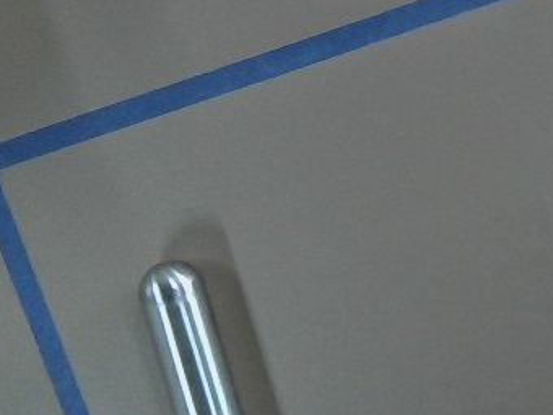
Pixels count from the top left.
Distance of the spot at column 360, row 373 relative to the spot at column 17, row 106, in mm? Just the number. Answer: 168
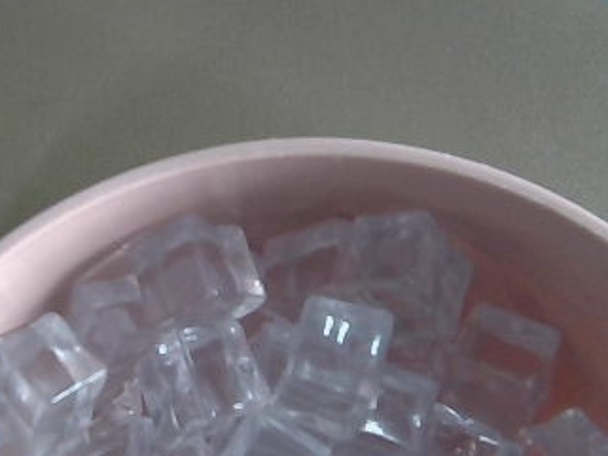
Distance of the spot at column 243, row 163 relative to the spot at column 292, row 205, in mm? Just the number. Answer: 35
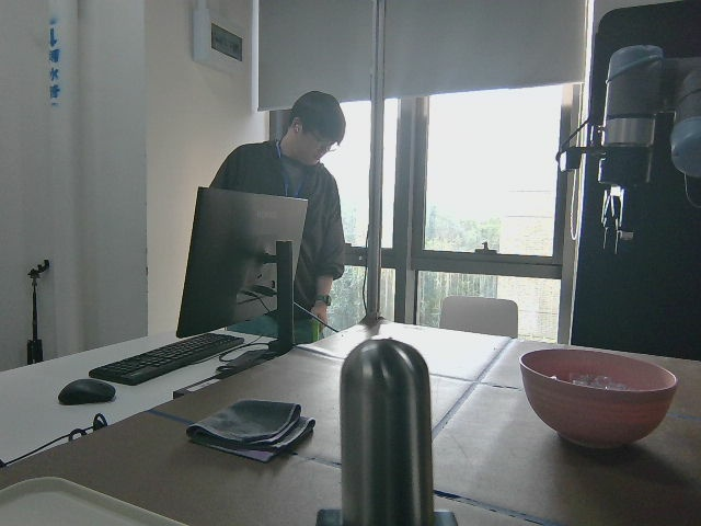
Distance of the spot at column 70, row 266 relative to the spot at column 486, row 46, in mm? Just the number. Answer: 2232
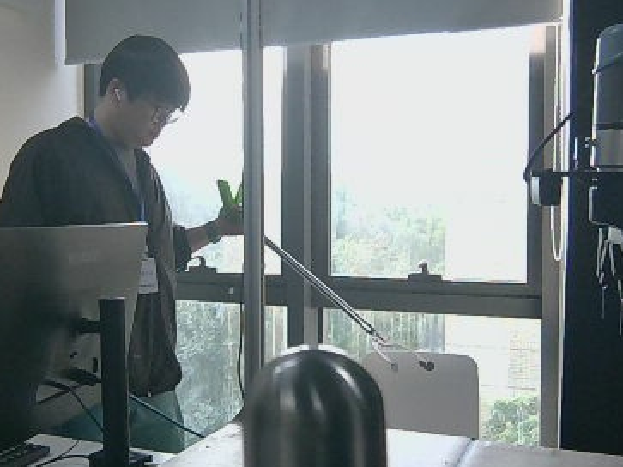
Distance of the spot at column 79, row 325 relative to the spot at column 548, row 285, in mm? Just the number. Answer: 1754
